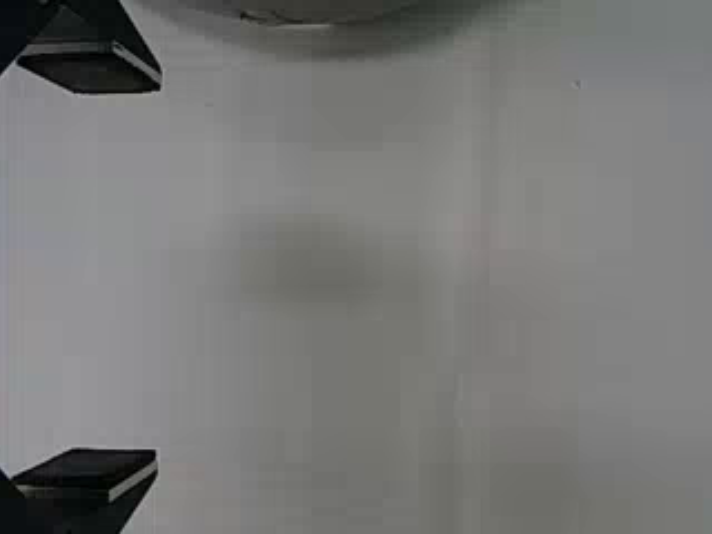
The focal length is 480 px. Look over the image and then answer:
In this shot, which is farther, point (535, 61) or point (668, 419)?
point (535, 61)

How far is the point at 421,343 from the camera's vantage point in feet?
0.745

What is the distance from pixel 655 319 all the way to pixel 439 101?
0.510 ft

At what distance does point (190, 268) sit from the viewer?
228mm

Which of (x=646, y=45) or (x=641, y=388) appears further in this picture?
(x=646, y=45)

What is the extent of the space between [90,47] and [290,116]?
12.6 cm

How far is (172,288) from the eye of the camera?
227 mm

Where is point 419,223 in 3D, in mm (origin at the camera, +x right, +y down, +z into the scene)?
(31, -21, 233)

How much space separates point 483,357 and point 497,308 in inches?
0.97

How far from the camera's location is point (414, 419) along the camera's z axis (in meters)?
0.223

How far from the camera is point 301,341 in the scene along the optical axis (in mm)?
226

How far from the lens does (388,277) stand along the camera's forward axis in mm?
230

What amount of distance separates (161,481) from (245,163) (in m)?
0.151

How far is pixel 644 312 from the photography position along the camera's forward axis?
0.756 feet

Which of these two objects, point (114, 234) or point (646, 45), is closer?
point (114, 234)

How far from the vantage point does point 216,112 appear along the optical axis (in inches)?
9.36

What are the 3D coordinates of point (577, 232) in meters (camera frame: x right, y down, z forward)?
(0.112, -0.017, 0.234)

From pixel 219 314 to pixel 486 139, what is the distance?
156 mm

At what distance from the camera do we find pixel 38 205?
23.1 cm

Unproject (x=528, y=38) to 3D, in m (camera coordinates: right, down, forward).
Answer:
(0.092, -0.122, 0.249)
